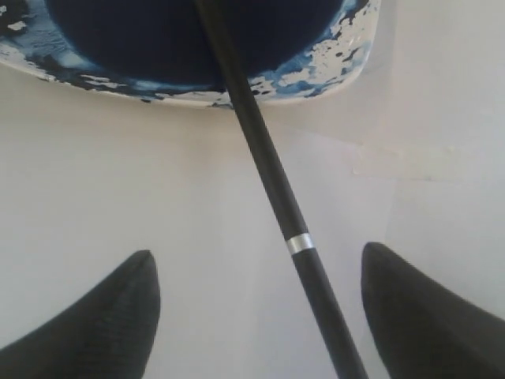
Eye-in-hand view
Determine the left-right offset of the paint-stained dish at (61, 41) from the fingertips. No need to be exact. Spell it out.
eleven centimetres to the left

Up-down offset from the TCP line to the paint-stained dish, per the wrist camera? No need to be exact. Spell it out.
seven centimetres up

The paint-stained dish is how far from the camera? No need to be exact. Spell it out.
twenty-three centimetres

